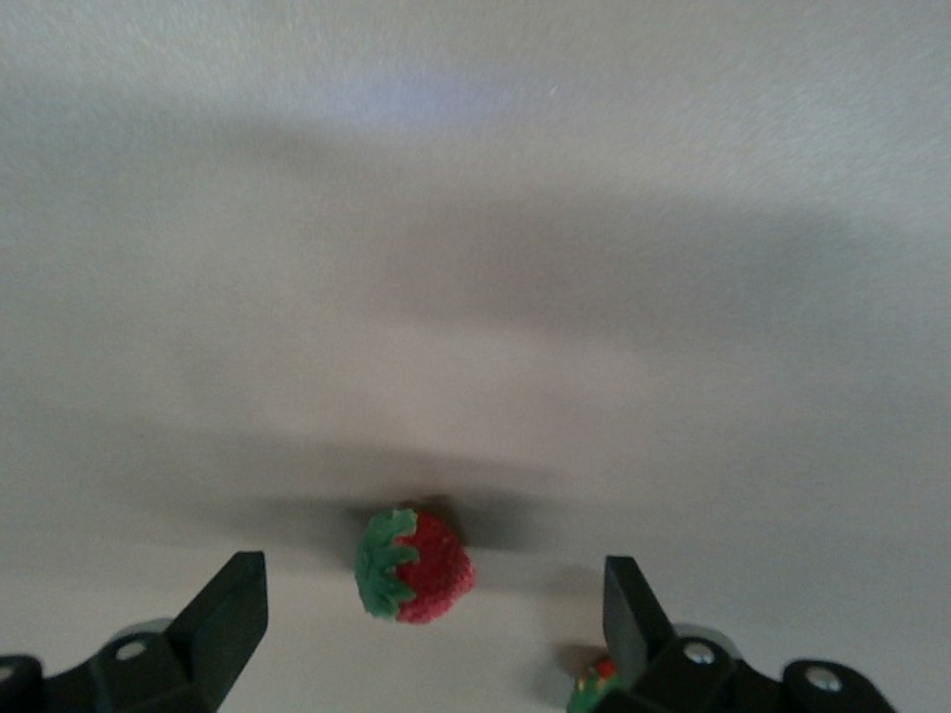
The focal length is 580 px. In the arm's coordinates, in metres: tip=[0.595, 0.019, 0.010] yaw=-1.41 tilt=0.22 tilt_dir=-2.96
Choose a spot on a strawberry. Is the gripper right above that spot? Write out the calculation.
Strawberry: at (413, 568)
Where the gripper would land: (441, 568)
Gap right in the picture ~ -0.007 m
Gap up in the picture ~ 0.007 m
Picture right, in the arm's axes = (cos(yaw), sin(yaw)) = (cos(-1.41), sin(-1.41)) = (0.160, -0.987)
Picture up, in the arm's axes = (-sin(yaw), cos(yaw)) = (0.987, 0.160)
Move = gap right * picture right + gap up * picture up = -0.007 * (0.160, -0.987) + 0.007 * (0.987, 0.160) = (0.006, 0.008) m
New position = tip + move = (0.595, 0.019) + (0.006, 0.008) = (0.601, 0.027) m
Distance to move = sqrt(0.006**2 + 0.008**2) = 0.010 m
Lined up (within 0.02 m)? 0.010 < 0.02, so yes
